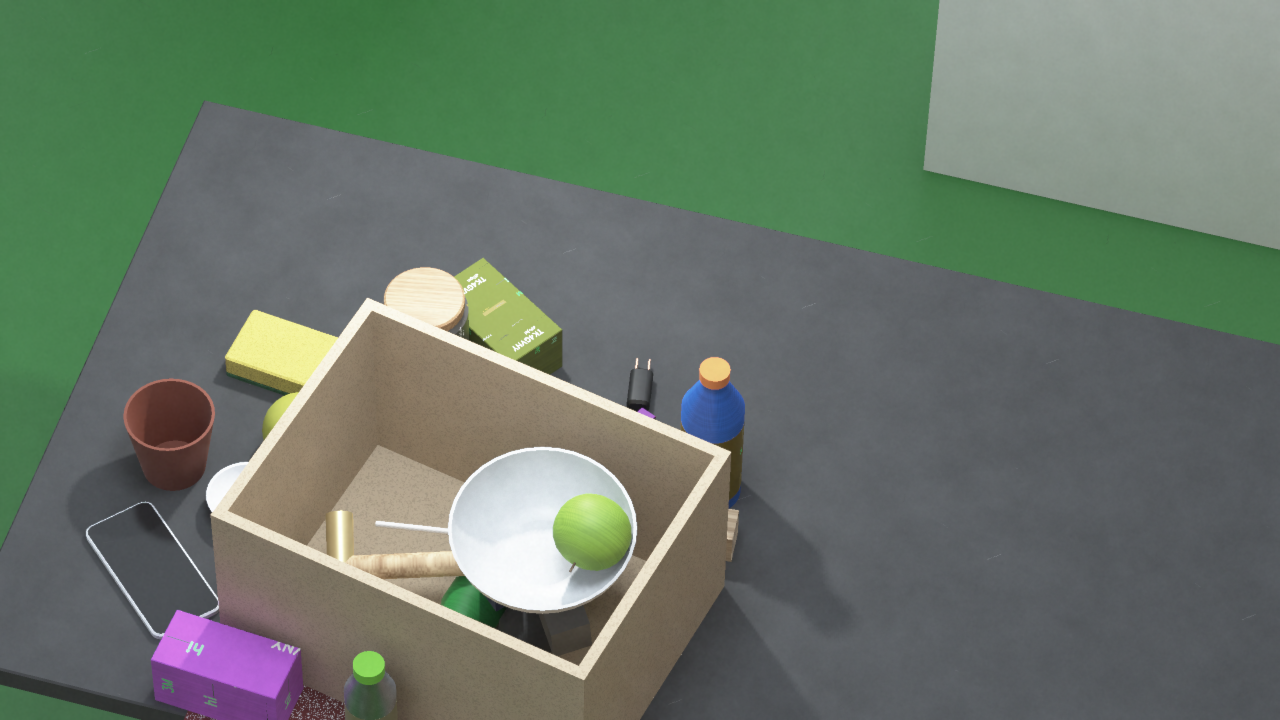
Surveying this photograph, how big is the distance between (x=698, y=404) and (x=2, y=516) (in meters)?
1.36

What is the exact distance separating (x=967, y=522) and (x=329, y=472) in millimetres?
642

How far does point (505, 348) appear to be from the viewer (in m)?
4.89

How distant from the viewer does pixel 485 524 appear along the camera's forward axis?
4.65 meters

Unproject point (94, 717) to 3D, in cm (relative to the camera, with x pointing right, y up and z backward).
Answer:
(-63.7, -41.7, -563.2)

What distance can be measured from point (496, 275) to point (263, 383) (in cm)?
26.3

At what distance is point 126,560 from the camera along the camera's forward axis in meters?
4.79

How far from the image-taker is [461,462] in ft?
15.87

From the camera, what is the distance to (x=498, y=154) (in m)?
6.18

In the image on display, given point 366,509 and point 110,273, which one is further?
point 110,273

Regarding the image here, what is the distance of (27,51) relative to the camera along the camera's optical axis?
6.28 meters

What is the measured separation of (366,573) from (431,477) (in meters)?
0.35

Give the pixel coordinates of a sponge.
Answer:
(276, 353)

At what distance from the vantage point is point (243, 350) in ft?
16.17

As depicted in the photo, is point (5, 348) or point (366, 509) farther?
point (5, 348)

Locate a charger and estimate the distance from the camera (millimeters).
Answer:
(640, 388), 4921 millimeters

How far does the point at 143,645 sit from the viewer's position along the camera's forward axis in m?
4.74

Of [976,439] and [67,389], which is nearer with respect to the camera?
[976,439]

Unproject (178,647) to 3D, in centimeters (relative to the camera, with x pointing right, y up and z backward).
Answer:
(-44.5, -27.7, -465.0)
